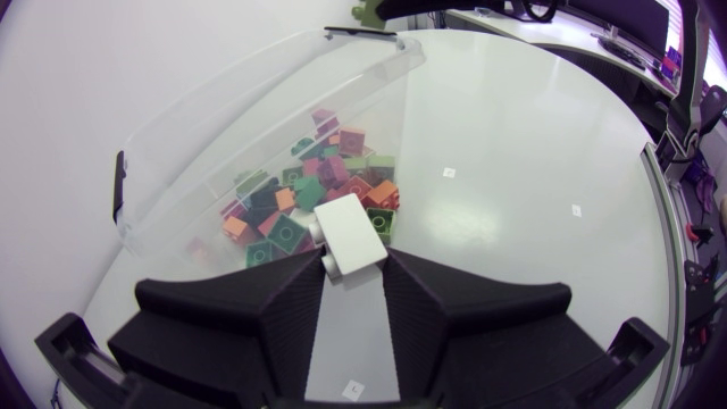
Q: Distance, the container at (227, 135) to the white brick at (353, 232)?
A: 10.2 in
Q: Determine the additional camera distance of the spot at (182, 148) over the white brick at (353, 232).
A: 5.9 in
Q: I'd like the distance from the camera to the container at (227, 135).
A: 11.3 in
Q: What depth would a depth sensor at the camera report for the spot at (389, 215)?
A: 10.9 in
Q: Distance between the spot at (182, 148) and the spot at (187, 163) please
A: 0.8 in
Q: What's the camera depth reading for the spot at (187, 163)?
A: 10.1 in
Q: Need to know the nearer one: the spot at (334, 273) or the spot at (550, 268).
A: the spot at (334, 273)
